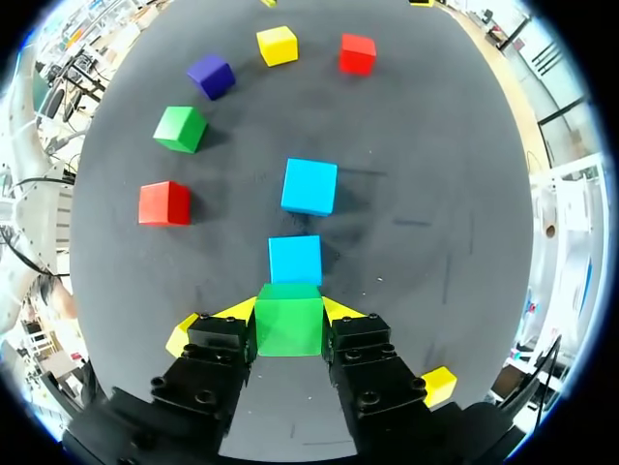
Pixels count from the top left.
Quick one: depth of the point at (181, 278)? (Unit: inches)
5.8 in.
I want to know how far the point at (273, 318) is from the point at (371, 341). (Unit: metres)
0.043 m.
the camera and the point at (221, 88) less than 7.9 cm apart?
No.
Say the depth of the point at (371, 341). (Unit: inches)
2.4 in.
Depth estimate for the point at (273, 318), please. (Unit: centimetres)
8.3 cm.
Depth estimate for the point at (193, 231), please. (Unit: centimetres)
14.8 cm.
